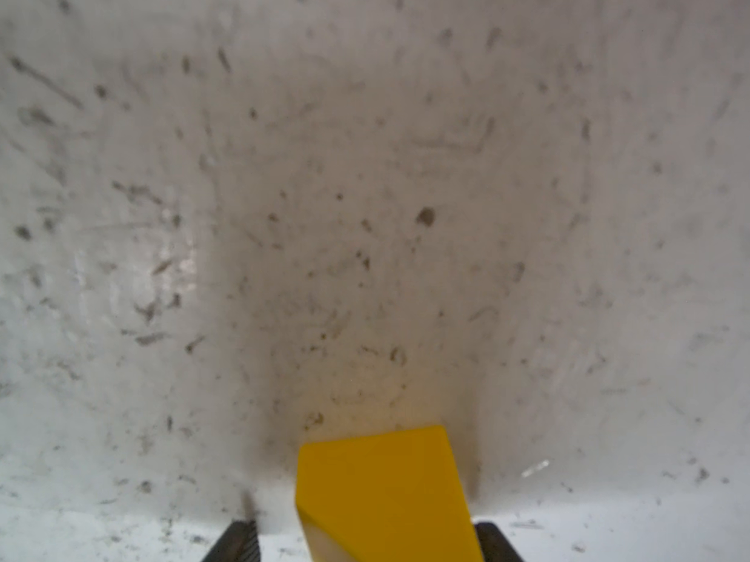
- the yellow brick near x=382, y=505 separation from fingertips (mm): 29
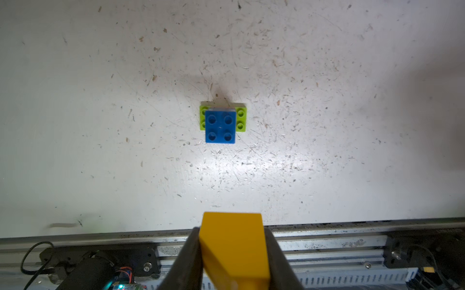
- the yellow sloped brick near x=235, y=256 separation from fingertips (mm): 29
